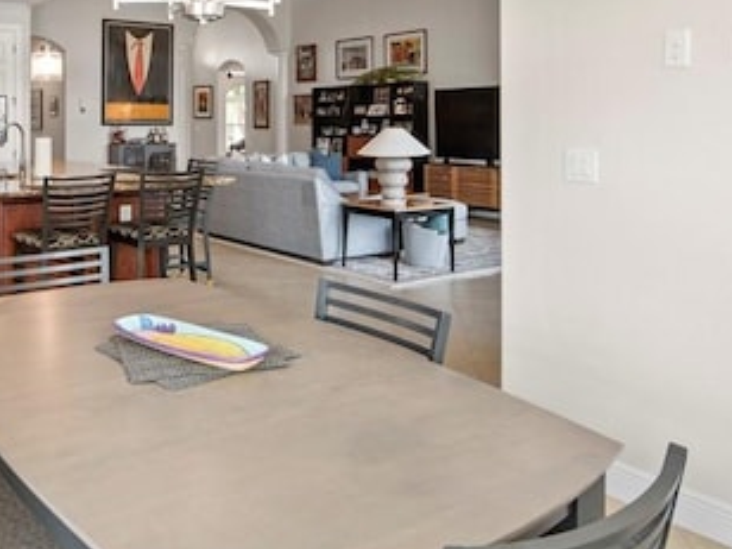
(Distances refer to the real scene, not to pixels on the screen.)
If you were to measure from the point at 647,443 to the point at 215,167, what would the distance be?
5.38 meters

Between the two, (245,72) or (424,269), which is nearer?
(424,269)

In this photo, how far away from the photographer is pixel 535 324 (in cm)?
299

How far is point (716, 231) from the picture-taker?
247 centimetres

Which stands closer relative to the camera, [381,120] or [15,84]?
[15,84]

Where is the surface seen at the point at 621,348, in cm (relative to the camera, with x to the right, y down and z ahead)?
(82, 23, 275)

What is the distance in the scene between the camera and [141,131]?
11.3 m

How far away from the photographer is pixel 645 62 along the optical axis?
2.55m

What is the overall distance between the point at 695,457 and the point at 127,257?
343 centimetres

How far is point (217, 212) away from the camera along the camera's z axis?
7.68 m

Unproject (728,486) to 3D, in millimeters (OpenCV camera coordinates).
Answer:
(1046, 611, 2555)

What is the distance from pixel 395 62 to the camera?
1048 cm

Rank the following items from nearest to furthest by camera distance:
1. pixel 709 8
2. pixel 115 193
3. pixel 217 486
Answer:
pixel 217 486 < pixel 709 8 < pixel 115 193

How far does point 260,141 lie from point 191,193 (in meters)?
8.08

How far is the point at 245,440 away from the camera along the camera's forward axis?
1.27 m

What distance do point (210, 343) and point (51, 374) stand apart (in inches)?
13.8

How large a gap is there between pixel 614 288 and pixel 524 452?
155 cm

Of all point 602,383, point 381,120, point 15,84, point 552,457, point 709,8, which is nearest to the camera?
point 552,457

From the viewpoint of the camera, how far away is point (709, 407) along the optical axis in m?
2.57

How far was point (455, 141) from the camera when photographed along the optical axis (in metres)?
9.92

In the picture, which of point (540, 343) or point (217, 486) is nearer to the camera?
point (217, 486)

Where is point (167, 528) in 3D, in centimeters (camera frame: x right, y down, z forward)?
(-25, 32, 98)

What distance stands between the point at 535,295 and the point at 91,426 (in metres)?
2.03
